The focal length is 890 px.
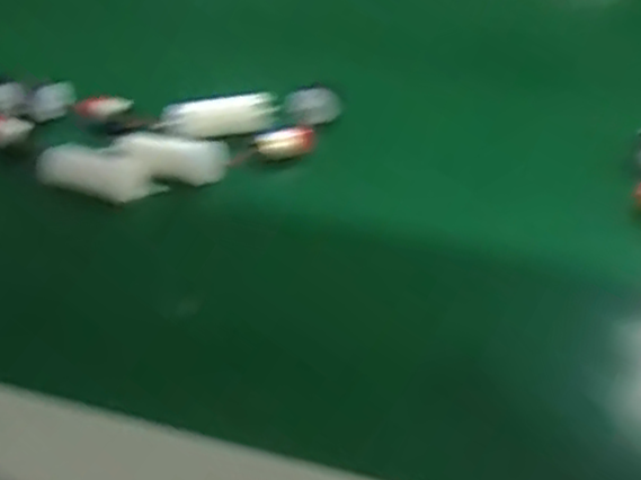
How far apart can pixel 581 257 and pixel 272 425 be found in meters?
0.223

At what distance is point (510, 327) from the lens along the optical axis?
0.586m

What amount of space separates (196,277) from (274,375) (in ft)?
0.294

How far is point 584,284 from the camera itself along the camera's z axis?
0.584 metres

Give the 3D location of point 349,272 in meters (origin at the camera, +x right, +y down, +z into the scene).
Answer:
(0.018, 0.020, 0.550)

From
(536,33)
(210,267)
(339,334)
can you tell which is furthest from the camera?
(536,33)

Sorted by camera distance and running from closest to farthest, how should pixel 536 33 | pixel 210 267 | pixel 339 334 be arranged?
pixel 210 267 < pixel 339 334 < pixel 536 33

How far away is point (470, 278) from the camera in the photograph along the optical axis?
577mm

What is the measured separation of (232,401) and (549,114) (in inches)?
11.09

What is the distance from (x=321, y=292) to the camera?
0.546 m

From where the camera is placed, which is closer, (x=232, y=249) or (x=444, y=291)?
(x=232, y=249)

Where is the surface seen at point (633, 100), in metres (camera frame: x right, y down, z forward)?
(0.210, -0.094, 0.614)

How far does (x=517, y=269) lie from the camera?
581 millimetres

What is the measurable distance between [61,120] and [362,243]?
0.636ft

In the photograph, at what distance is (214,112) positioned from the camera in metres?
0.481

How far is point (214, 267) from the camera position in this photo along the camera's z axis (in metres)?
0.504

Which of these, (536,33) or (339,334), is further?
(536,33)

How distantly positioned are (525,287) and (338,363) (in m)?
0.130

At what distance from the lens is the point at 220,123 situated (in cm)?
48.4

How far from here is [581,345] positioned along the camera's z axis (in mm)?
586

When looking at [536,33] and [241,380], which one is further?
[536,33]

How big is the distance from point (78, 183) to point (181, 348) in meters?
0.120

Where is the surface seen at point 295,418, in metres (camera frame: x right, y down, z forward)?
(-0.016, 0.111, 0.563)
